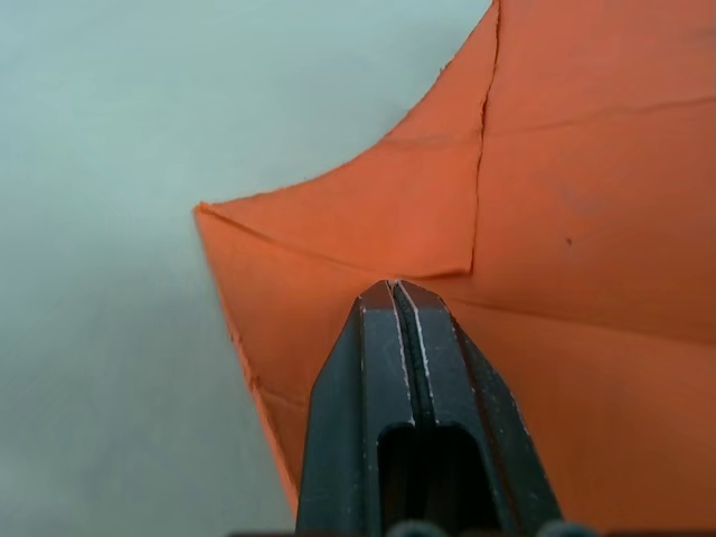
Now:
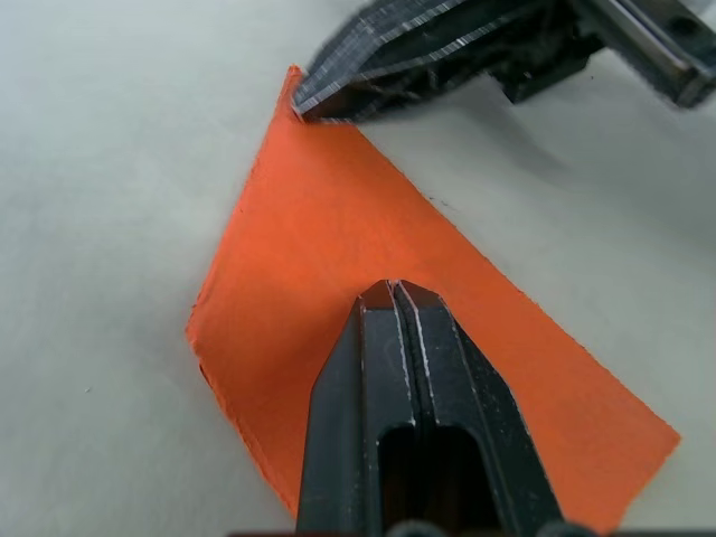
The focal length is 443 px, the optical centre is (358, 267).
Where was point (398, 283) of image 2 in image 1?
on the gripper
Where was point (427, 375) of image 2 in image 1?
on the gripper
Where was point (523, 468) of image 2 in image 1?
on the gripper
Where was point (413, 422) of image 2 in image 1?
on the gripper
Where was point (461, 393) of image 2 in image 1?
on the gripper
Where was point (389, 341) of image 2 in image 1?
on the gripper
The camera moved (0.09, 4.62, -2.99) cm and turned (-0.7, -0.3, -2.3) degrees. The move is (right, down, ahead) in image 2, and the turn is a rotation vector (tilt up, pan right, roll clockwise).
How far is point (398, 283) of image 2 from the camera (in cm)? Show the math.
Same point in image 1: it moves with the camera, so can't triangulate
Depth by eye ≈ 8.8 cm
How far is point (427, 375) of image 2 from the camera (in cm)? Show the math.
Same point in image 1: it moves with the camera, so can't triangulate
Depth by eye ≈ 6.3 cm
